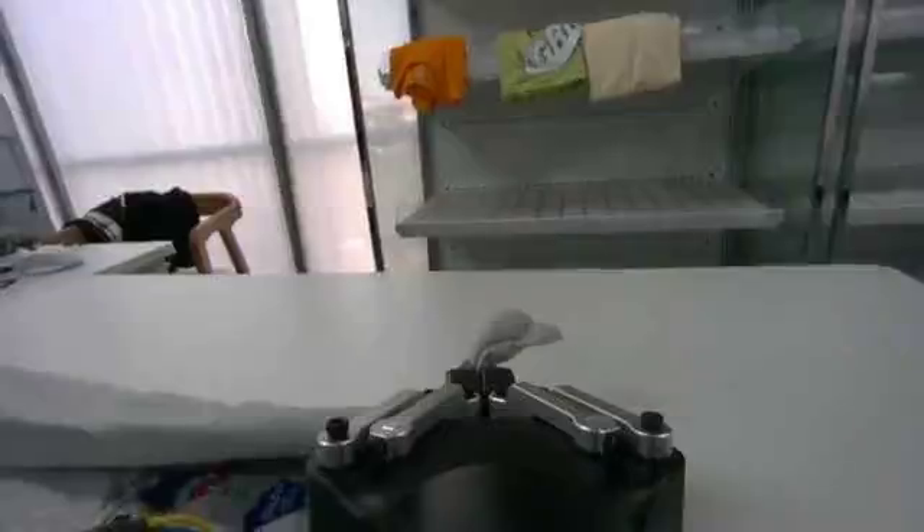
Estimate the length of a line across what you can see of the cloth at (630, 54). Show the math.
True span: about 19.1 cm
Edge pixels: (586, 62), (680, 46)
Span in the image = sqrt((680 - 586)^2 + (62 - 46)^2) = 95 px
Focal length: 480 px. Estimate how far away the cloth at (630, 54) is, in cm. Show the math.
Distance from the camera = focal length * true span / span in the image = 480 * 19.1 / 95 = 96.5 cm
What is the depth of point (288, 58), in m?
1.79
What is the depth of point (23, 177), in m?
2.19
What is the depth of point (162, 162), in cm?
208.4
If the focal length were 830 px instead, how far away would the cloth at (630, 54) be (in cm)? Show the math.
Distance from the camera = focal length * true span / span in the image = 830 * 19.1 / 95 = 166.9 cm
